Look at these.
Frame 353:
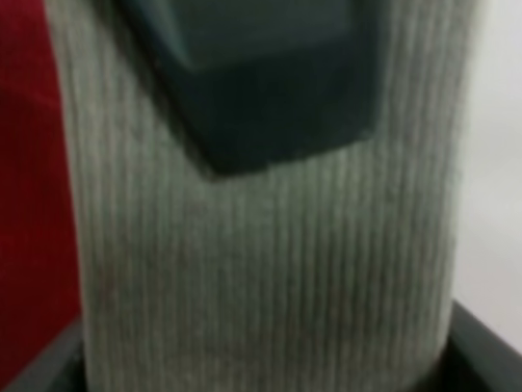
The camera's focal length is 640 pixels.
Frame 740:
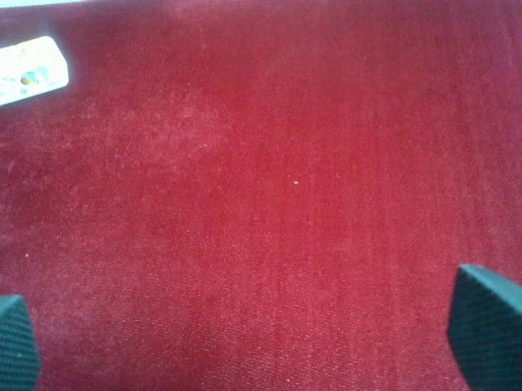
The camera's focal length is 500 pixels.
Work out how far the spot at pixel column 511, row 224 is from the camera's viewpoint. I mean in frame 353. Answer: Around 370 millimeters.
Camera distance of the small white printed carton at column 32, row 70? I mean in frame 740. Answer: Close to 533 millimeters.
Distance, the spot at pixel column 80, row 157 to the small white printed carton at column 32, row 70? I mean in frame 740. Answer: Best guess: 125 millimeters.
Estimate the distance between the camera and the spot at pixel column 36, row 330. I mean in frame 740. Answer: The spot at pixel column 36, row 330 sits about 389 millimeters away.
